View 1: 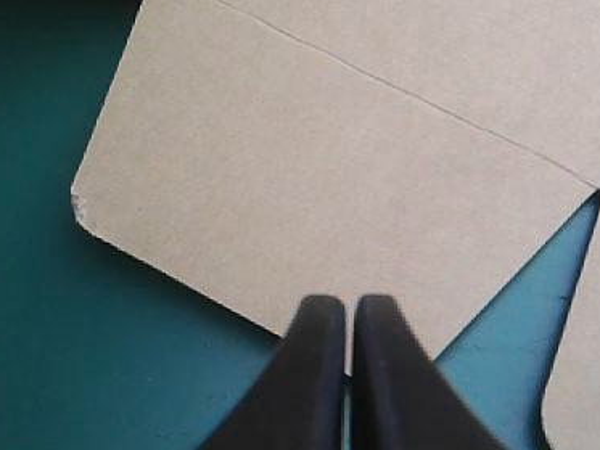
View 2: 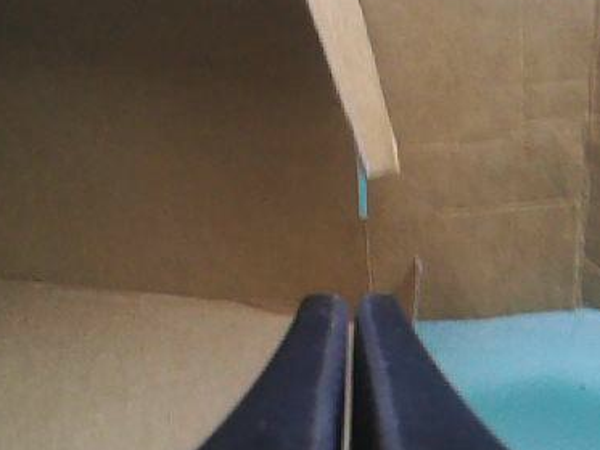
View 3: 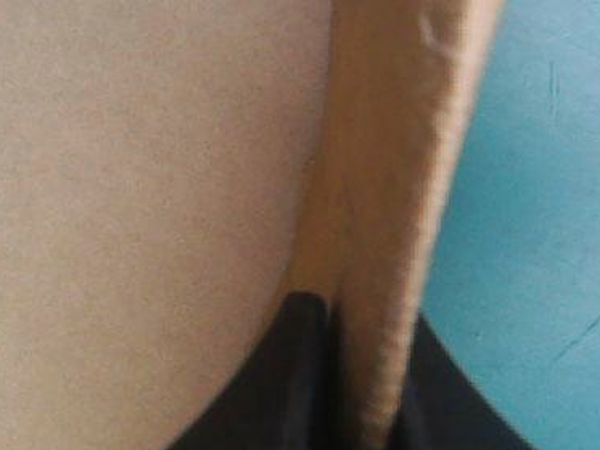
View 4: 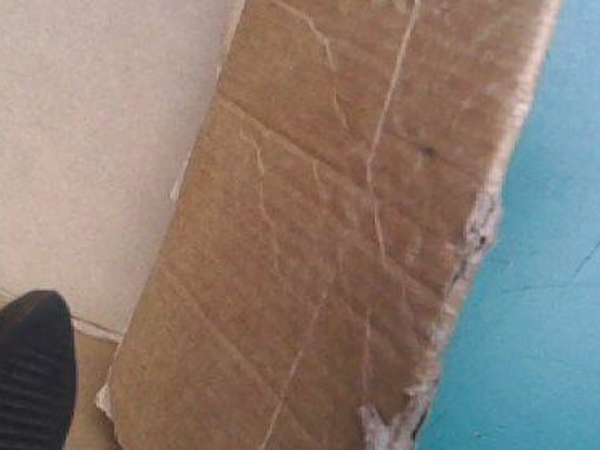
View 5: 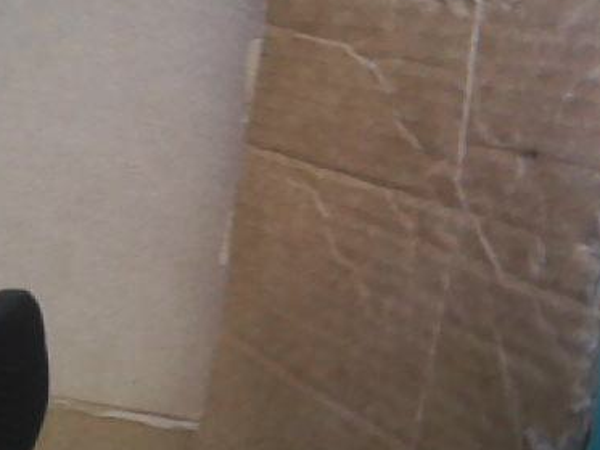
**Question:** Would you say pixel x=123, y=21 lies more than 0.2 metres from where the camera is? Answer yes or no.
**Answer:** yes

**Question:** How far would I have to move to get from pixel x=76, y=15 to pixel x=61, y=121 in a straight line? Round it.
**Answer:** roughly 0.03 metres

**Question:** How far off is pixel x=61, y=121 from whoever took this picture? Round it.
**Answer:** roughly 0.24 metres

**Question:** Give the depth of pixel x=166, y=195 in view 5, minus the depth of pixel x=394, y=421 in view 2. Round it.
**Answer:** 0.16 metres

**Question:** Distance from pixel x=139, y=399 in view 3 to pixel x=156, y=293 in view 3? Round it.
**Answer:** roughly 0.03 metres

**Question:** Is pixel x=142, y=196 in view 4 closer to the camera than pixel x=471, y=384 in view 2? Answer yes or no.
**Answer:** yes

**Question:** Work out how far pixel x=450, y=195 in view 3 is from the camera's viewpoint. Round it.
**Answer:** roughly 0.19 metres

